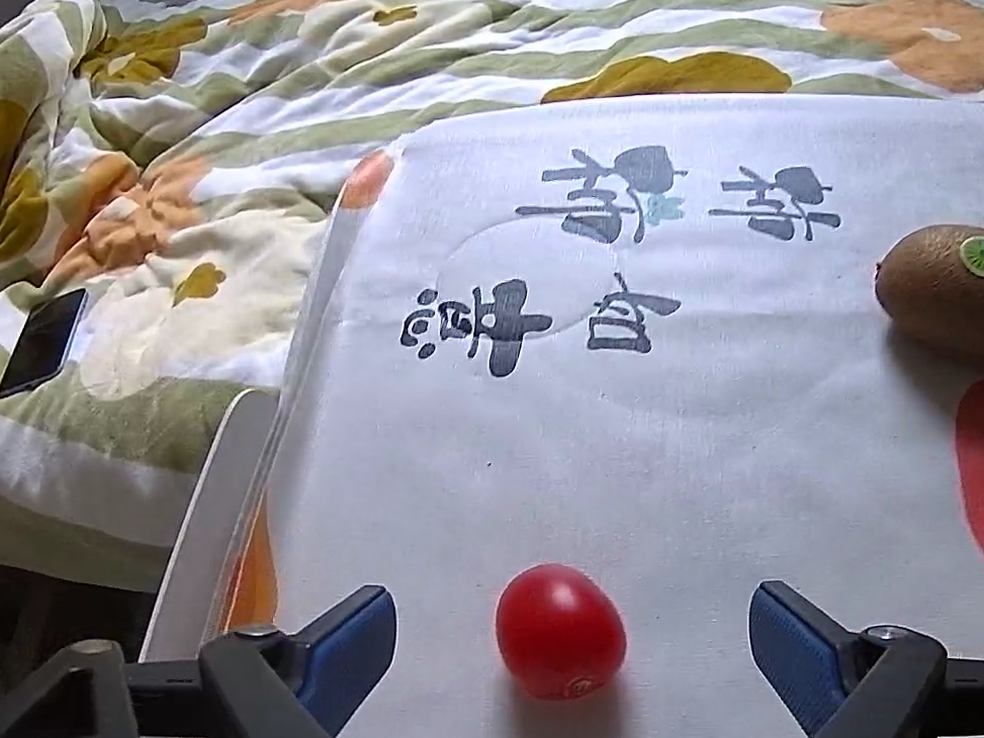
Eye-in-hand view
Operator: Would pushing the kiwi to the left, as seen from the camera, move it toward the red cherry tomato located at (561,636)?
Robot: yes
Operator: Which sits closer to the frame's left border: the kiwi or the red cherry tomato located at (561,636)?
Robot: the red cherry tomato
